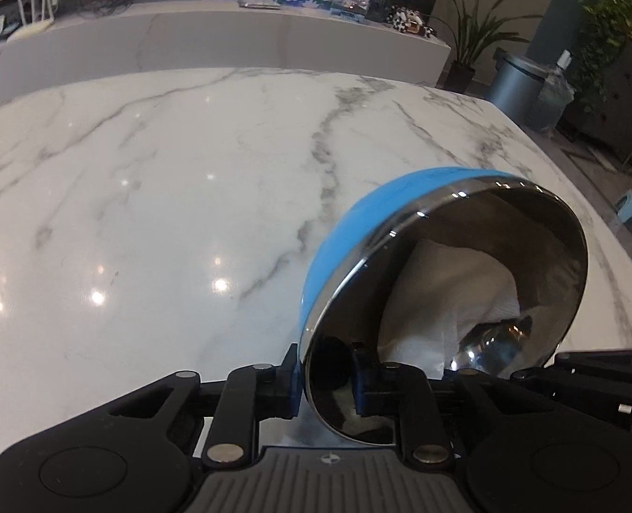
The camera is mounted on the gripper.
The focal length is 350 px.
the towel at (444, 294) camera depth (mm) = 145
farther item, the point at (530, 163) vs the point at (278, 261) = point at (530, 163)
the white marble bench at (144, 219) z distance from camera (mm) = 214
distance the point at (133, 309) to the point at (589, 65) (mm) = 2621
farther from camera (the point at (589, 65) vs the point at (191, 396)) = point at (589, 65)
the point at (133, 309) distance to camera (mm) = 173
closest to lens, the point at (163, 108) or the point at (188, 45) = point at (163, 108)
